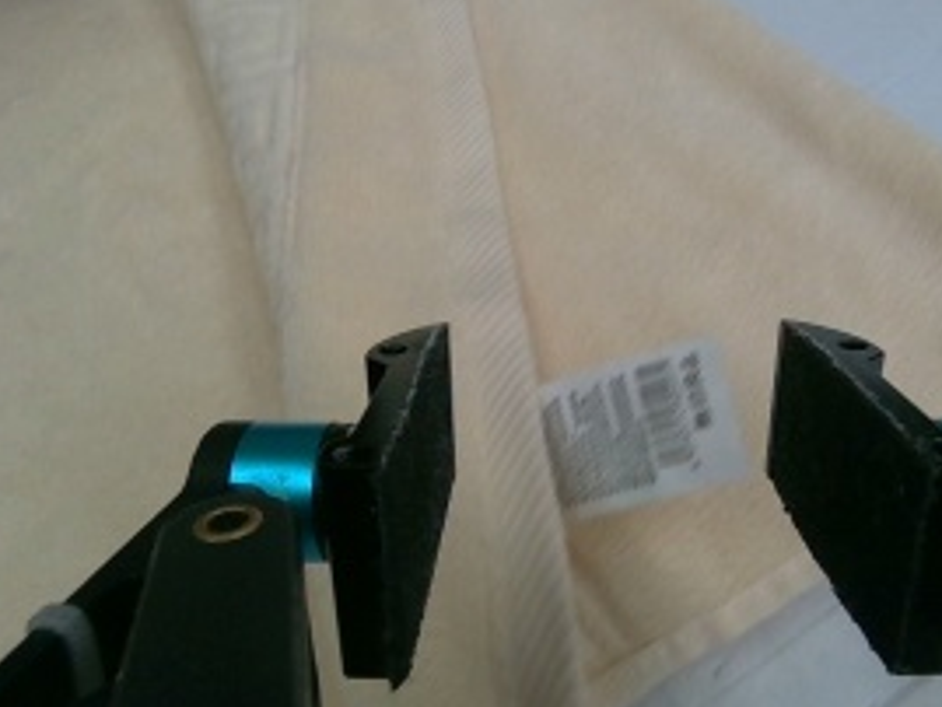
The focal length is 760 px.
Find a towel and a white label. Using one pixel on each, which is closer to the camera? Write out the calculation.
Towel: pixel (40, 288), depth ≈ 22.0 cm
White label: pixel (642, 425), depth ≈ 17.6 cm
Comparison: 17.6 < 22.0
Closer: white label
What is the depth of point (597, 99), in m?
0.25
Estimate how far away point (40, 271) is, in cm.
22.4
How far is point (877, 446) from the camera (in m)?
0.08
